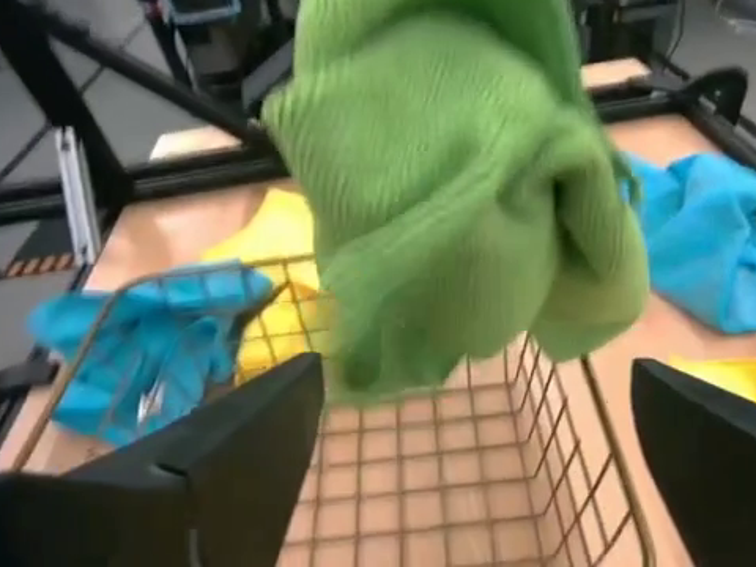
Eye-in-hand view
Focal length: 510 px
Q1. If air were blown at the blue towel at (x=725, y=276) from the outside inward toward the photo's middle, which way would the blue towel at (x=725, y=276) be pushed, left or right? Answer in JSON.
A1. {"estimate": "left"}

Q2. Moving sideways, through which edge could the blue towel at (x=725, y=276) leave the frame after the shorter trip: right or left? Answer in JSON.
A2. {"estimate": "right"}

